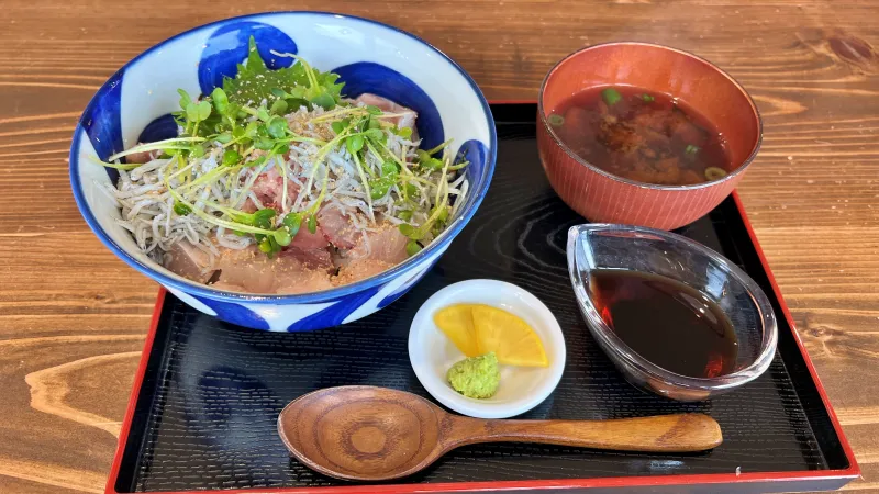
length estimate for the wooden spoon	17.9 centimetres
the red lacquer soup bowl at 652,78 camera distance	43.2 centimetres
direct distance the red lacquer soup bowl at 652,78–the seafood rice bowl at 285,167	20.2 centimetres
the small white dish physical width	6.9 centimetres
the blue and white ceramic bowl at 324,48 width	20.5 centimetres
